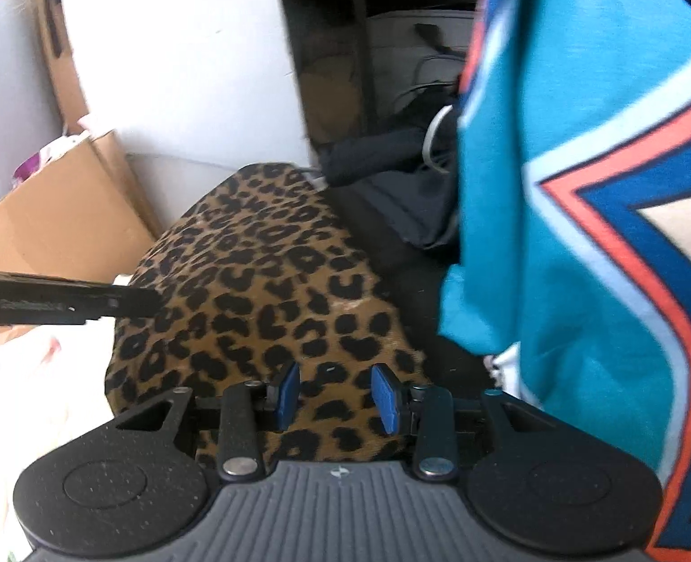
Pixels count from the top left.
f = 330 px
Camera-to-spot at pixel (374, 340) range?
The camera sees the spot at pixel (374, 340) at a depth of 19.6 centimetres.
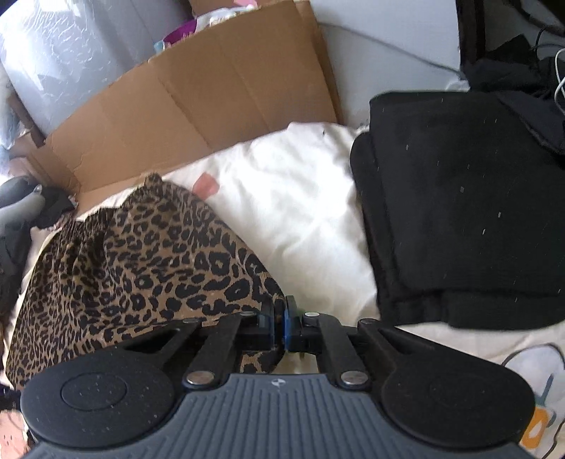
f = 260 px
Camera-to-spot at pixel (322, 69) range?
The camera sees the spot at pixel (322, 69) at a depth of 29.6 centimetres.
